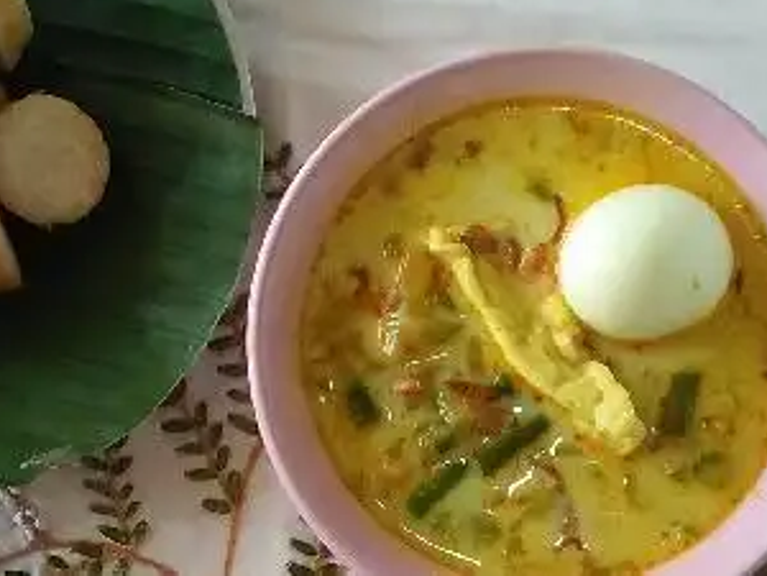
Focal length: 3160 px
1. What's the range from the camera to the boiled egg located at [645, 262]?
around 35.4 inches
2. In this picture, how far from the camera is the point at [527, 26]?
around 38.7 inches
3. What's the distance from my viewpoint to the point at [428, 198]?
around 36.9 inches
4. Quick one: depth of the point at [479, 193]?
around 36.9 inches
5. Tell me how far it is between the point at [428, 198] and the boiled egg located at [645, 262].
around 2.9 inches
